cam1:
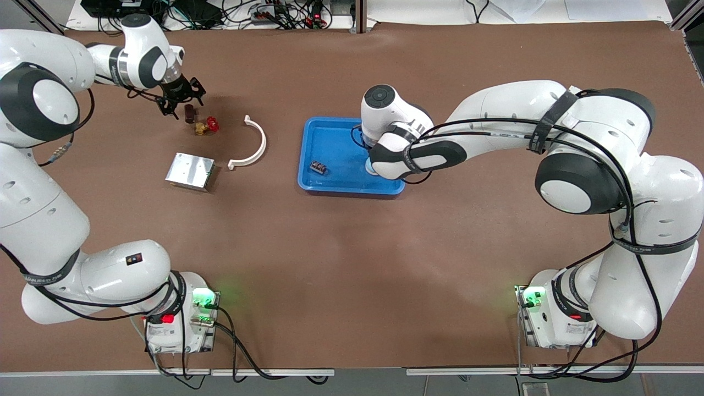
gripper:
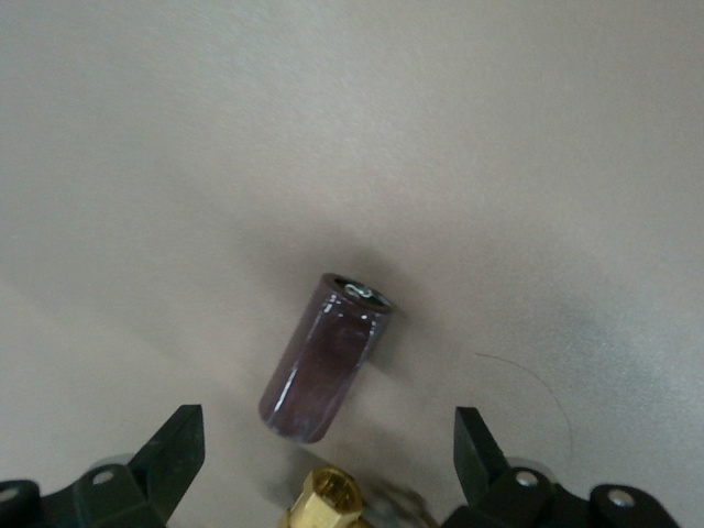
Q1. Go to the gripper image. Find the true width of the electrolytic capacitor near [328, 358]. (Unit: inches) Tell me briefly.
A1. Just about 1.1 in.

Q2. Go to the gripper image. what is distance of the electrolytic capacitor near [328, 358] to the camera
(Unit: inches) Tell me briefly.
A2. The electrolytic capacitor near [328, 358] sits about 6.1 in away.

